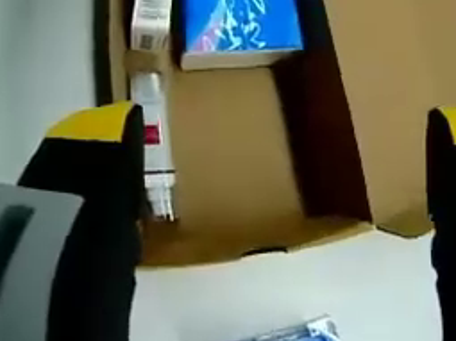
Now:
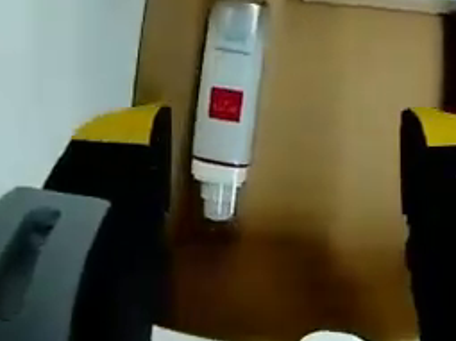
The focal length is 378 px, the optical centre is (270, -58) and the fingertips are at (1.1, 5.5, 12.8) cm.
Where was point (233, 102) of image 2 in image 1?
[154, 132]
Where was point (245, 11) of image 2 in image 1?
[150, 78]
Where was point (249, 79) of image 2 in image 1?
[160, 118]
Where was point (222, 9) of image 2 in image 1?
[136, 79]
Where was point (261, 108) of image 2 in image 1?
[171, 135]
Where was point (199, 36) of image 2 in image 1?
[126, 96]
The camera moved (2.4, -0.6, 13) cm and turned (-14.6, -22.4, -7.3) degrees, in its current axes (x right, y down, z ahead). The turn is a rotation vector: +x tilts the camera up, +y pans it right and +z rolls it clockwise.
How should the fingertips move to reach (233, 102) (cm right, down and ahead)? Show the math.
Match in image 1: (154, 132)
Lens distortion: too large to triangulate
Estimated depth ~ 16.1 cm
Right of the camera ~ -1.7 cm
Down from the camera ~ 7.3 cm
Offset = (right, down, depth) - fingertips = (-1.7, 7.3, 16.1) - (1.1, 5.5, 12.8) = (-2.8, 1.8, 3.3) cm
Between the fingers? no
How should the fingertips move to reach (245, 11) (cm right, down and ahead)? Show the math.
Match in image 1: (150, 78)
Lens distortion: too large to triangulate
Estimated depth ~ 17.6 cm
Right of the camera = (x - centre x) * depth / focal length = (245 - 270) * 17.6 / 378 = -1.2 cm
Down from the camera = (y - centre y) * depth / focal length = (11 - (-58)) * 17.6 / 378 = 3.2 cm
Offset = (right, down, depth) - fingertips = (-1.2, 3.2, 17.6) - (1.1, 5.5, 12.8) = (-2.3, -2.3, 4.8) cm
Between the fingers? no
